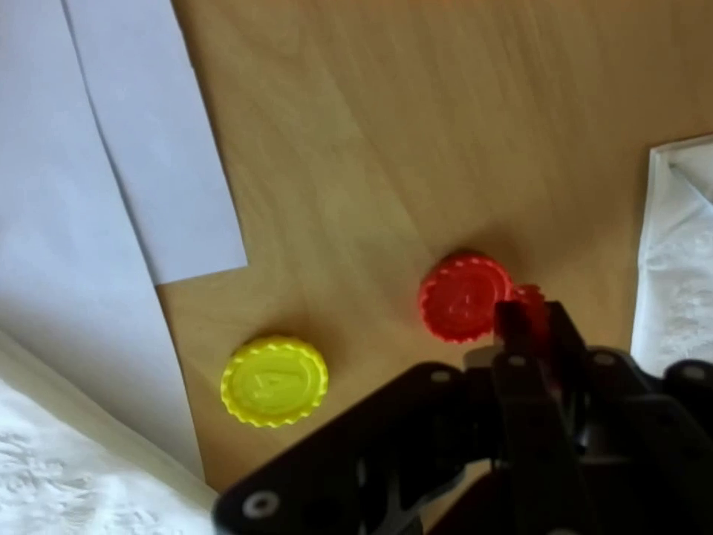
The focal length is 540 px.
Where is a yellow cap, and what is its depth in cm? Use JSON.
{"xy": [275, 380], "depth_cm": 16.6}
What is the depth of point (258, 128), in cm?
13.6
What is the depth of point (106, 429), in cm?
15.4
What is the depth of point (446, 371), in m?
0.119
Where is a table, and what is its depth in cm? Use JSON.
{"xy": [312, 149], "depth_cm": 14.3}
